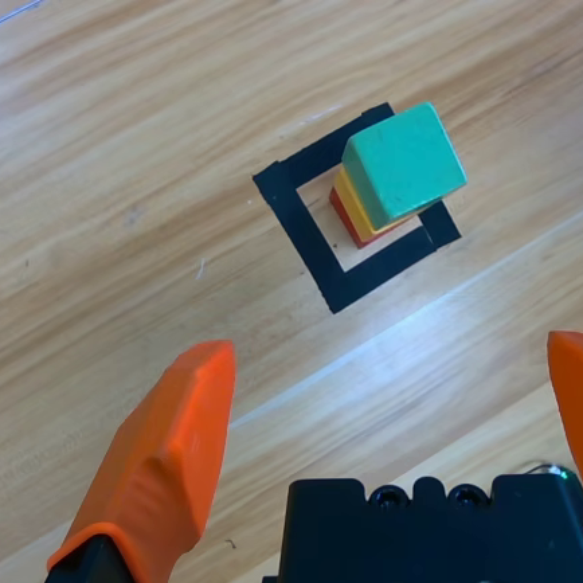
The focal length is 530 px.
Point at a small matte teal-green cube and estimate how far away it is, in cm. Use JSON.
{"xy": [402, 161], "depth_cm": 23.0}
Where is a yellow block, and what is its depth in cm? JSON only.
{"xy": [344, 187], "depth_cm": 27.5}
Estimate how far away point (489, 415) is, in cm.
36.7
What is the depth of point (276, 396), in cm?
34.8
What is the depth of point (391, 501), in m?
0.081
